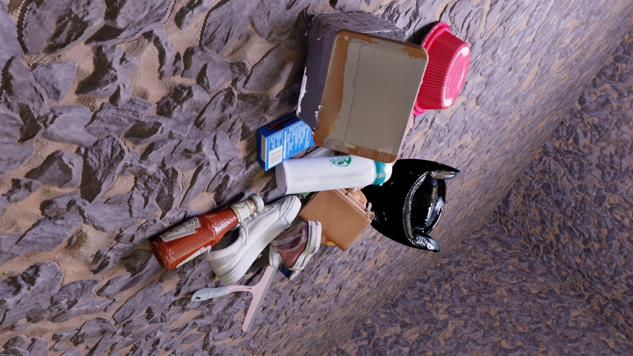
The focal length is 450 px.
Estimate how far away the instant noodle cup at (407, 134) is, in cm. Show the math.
Edges: (339, 155), (414, 114)
Actual size across the view ≈ 18.5 cm
Size in the image = √((414 − 339)² + (155 − 114)²) = 85 px
Distance from the camera = focal length × actual size ÷ size in the image = 450 × 18.5 ÷ 85 = 97.9 cm
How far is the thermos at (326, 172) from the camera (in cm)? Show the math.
Edges: (275, 177), (393, 165)
Actual size across the view ≈ 22.6 cm
Size in the image = √((393 − 275)² + (177 − 165)²) = 119 px
Distance from the camera = focal length × actual size ÷ size in the image = 450 × 22.6 ÷ 119 = 85.5 cm
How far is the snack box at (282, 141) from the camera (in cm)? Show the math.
Edges: (257, 160), (312, 130)
Actual size across the view ≈ 10.9 cm
Size in the image = √((312 − 257)² + (160 − 130)²) = 63 px
Distance from the camera = focal length × actual size ÷ size in the image = 450 × 10.9 ÷ 63 = 77.9 cm
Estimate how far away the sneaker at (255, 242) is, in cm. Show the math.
Edges: (213, 272), (299, 199)
Actual size across the view ≈ 22.2 cm
Size in the image = √((299 − 213)² + (272 − 199)²) = 113 px
Distance from the camera = focal length × actual size ÷ size in the image = 450 × 22.2 ÷ 113 = 88.4 cm
